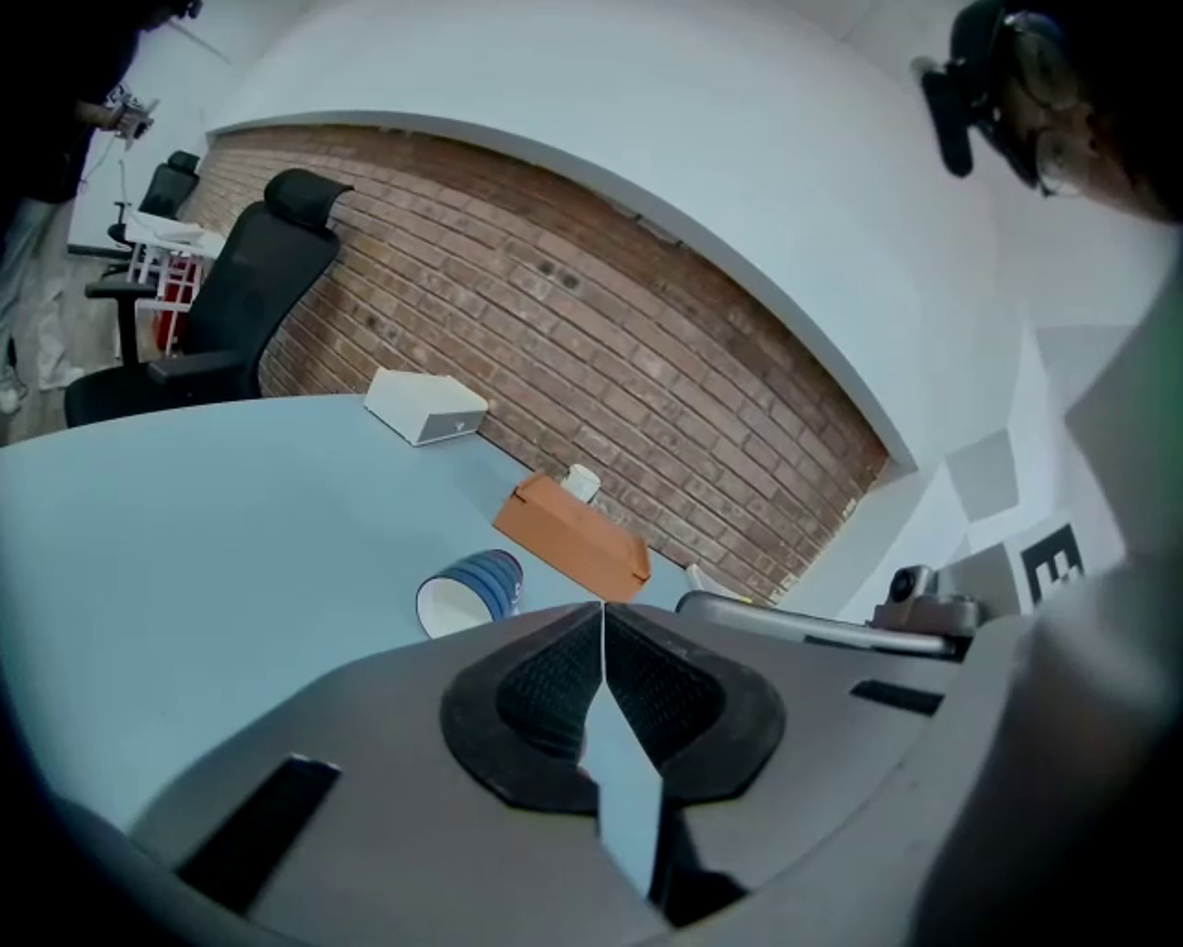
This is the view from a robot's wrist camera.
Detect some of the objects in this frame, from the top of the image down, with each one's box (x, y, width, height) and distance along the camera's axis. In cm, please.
1. white box: [364, 368, 124, 78]; 41.6 cm
2. small white object: [562, 464, 39, 39]; 56.8 cm
3. brown cardboard box: [494, 474, 157, 129]; 38.6 cm
4. blue striped paper cup: [416, 549, 107, 89]; 19.8 cm

